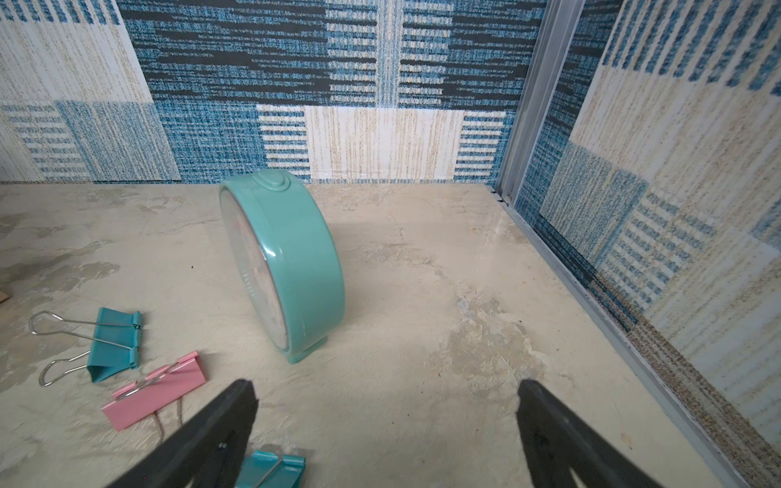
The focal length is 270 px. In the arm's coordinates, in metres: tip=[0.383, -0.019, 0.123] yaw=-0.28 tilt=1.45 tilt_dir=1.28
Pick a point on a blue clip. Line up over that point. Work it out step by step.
Blue clip: pixel (115, 339)
Where the gripper would land: below the image
Gap right in the image ~ -0.207 m
Gap up in the image ~ 0.086 m
Image right, in the arm's axes = (cos(yaw), sin(yaw)) = (cos(-0.28), sin(-0.28)) = (0.961, -0.276)
Image up, in the arm's axes = (-sin(yaw), cos(yaw)) = (0.276, 0.961)
Move = gap right * image right + gap up * image up = -0.207 * (0.961, -0.276) + 0.086 * (0.276, 0.961) = (-0.175, 0.140) m
Target = tip + move = (0.383, -0.019) + (-0.175, 0.140) = (0.208, 0.121) m
Length of the move = sqrt((-0.175)**2 + 0.140**2) = 0.224 m
Lined up to begin with (within 0.02 m)? 0.224 >= 0.02, so no
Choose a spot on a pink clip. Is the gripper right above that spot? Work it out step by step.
Pink clip: pixel (177, 378)
Where the gripper would land: below the image
Gap right in the image ~ -0.143 m
Gap up in the image ~ 0.059 m
Image right, in the arm's axes = (cos(yaw), sin(yaw)) = (cos(-0.28), sin(-0.28)) = (0.961, -0.276)
Image up, in the arm's axes = (-sin(yaw), cos(yaw)) = (0.276, 0.961)
Move = gap right * image right + gap up * image up = -0.143 * (0.961, -0.276) + 0.059 * (0.276, 0.961) = (-0.121, 0.096) m
Target = tip + move = (0.383, -0.019) + (-0.121, 0.096) = (0.262, 0.077) m
Length of the move = sqrt((-0.121)**2 + 0.096**2) = 0.154 m
Lined up (within 0.02 m)? 0.154 >= 0.02, so no
